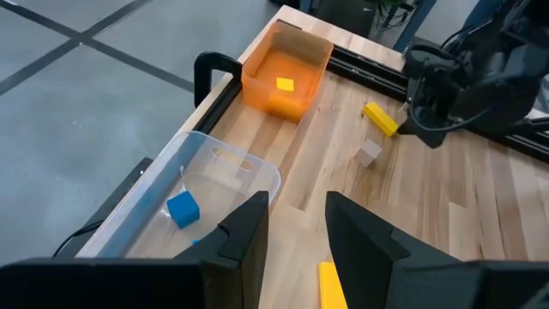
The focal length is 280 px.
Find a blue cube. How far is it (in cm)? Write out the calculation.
Location: (182, 209)
Endpoints: (175, 196), (192, 223)
Size in the image = sqrt((192 - 175)^2 + (223 - 196)^2) = 32 px
True size: about 4.0 cm
Depth = focal length * true size / size in the image = 280 * 4.0 / 32 = 35.0 cm
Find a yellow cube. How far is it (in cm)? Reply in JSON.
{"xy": [285, 85], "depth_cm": 49.5}
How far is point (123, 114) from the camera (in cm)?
148.5
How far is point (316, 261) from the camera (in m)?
0.364
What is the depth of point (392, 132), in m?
0.512
